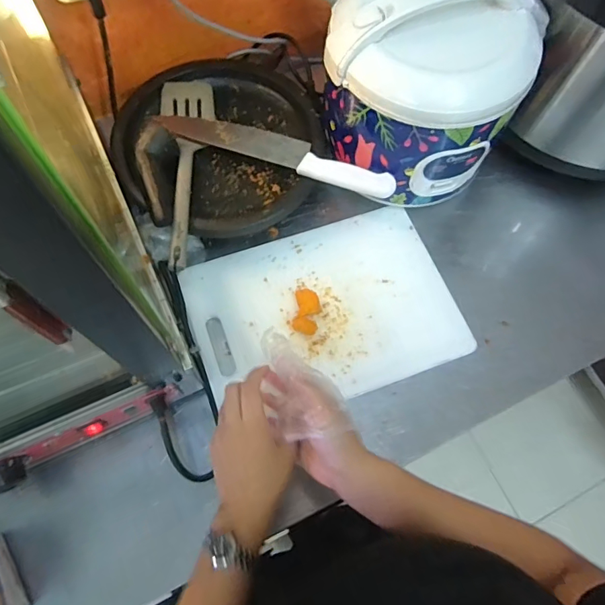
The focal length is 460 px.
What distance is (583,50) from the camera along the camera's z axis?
60.0 centimetres

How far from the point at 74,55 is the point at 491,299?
66.6cm

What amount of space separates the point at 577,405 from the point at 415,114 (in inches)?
49.46

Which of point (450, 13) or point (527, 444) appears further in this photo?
point (527, 444)

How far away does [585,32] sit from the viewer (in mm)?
583

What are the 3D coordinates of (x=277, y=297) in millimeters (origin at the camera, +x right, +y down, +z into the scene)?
(-35, -7, 633)

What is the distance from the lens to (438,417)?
591 millimetres

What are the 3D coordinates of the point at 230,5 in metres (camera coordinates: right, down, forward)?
(-0.105, -0.432, 0.667)

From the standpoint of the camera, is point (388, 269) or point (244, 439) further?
point (388, 269)

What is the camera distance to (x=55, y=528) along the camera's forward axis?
52.9 centimetres

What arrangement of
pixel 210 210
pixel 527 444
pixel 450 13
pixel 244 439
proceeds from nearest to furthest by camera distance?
pixel 244 439 < pixel 450 13 < pixel 210 210 < pixel 527 444

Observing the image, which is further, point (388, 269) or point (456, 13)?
point (388, 269)

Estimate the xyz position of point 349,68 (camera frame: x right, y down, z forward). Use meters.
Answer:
(0.055, -0.269, 0.529)

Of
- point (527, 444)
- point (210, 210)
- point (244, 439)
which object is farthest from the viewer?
point (527, 444)

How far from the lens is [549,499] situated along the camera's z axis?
1385 mm

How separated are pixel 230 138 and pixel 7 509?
0.538m

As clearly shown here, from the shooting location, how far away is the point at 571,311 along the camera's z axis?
0.670 meters

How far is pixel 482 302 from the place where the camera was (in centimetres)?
65.5

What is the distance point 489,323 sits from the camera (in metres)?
0.649

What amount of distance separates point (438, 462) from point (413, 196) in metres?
1.099

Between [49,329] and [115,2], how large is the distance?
0.512 m

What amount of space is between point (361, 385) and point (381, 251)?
20.0 cm

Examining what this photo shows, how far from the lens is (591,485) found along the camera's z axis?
1.362m
